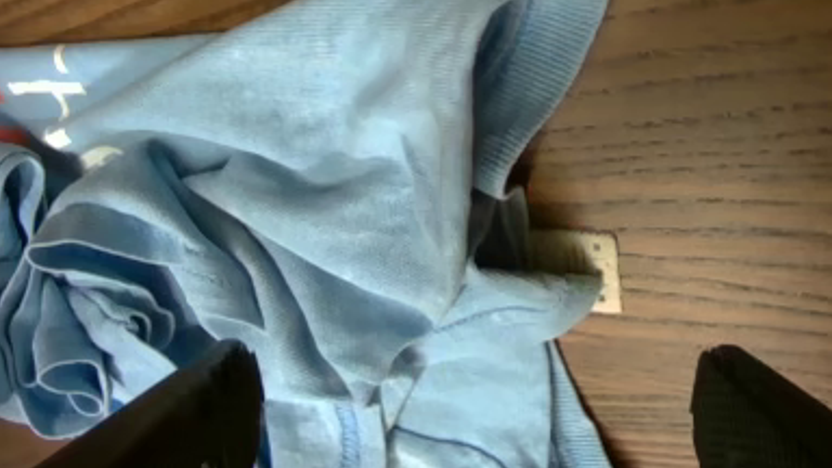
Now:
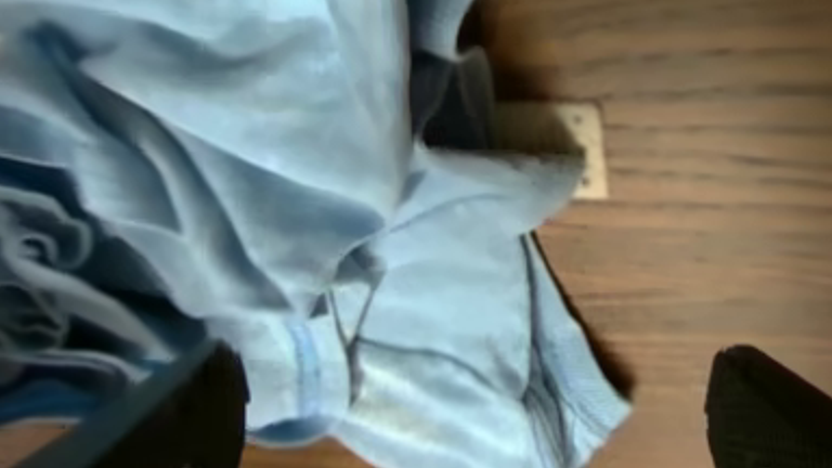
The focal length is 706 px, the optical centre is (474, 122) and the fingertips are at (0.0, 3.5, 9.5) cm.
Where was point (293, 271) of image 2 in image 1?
[356, 365]
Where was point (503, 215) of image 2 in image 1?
[532, 324]
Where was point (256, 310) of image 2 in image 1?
[318, 397]
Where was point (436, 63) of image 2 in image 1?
[485, 200]
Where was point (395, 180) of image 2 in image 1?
[449, 294]
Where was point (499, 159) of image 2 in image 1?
[533, 279]
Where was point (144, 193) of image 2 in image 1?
[237, 293]
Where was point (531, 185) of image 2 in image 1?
[558, 301]
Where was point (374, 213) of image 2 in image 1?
[425, 318]
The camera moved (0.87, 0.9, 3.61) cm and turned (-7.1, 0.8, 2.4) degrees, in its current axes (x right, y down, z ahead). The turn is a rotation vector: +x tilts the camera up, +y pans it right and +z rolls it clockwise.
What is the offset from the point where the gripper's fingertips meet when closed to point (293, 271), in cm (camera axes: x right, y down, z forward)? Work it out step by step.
Same point in image 1: (356, 365)
Lens distortion: small
Without the rotation = (356, 365) rotated by (7.1, -0.8, -2.4) degrees = (358, 276)
Shift in x = 358 - 293 = 65 px
Pixels from centre = 358 - 474 = -116 px
Depth = (focal length × move right - pixels from centre × move ahead) / shift = (706 × 0.87 - (-116) × 3.61) / 65 = (614.22 - (-418.76)) / 65 = 1032.98 / 65 = 15.9 cm
Right of the camera = (x - centre x) × depth / focal length = (293 - 474) × 15.9 / 706 = -4.1 cm
Down from the camera = (y - centre y) × depth / focal length = (271 - 122) × 15.9 / 706 = 3.4 cm
From the fingertips = (right, down, depth) - fingertips = (-4.1, 3.4, 15.9) - (0.0, 3.5, 9.5) = (-4.1, -0.1, 6.4) cm
Is that point where the fingertips would close? no
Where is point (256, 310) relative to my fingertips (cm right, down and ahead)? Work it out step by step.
Same point in image 1: (318, 397)
Lens distortion: small
Without the rotation = (318, 397) rotated by (7.1, -0.8, -2.4) degrees = (323, 307)
Shift in x = 323 - 256 = 67 px
Pixels from centre = 323 - 474 = -151 px
Depth = (focal length × move right - pixels from centre × move ahead) / shift = (706 × 0.87 - (-151) × 3.61) / 67 = (614.22 - (-545.11)) / 67 = 1159.33 / 67 = 17.3 cm
Right of the camera = (x - centre x) × depth / focal length = (256 - 474) × 17.3 / 706 = -5.3 cm
Down from the camera = (y - centre y) × depth / focal length = (310 - 122) × 17.3 / 706 = 4.6 cm
From the fingertips = (right, down, depth) - fingertips = (-5.3, 4.6, 17.3) - (0.0, 3.5, 9.5) = (-5.3, 1.1, 7.8) cm
Is that point where the fingertips would close? no
